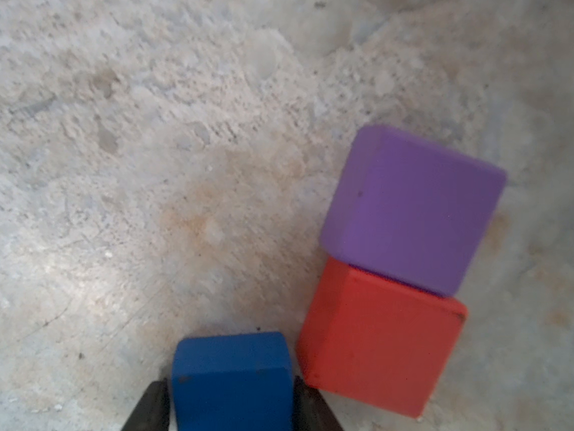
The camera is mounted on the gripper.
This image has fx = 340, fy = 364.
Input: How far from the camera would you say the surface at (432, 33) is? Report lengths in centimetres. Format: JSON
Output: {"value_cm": 8.8}
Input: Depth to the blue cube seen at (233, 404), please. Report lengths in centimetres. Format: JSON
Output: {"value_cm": 8.4}
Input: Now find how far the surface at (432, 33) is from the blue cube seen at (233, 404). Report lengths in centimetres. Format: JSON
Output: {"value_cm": 9.8}
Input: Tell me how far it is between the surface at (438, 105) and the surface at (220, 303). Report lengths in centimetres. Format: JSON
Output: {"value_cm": 7.4}
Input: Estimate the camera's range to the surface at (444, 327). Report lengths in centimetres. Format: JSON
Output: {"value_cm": 8.7}
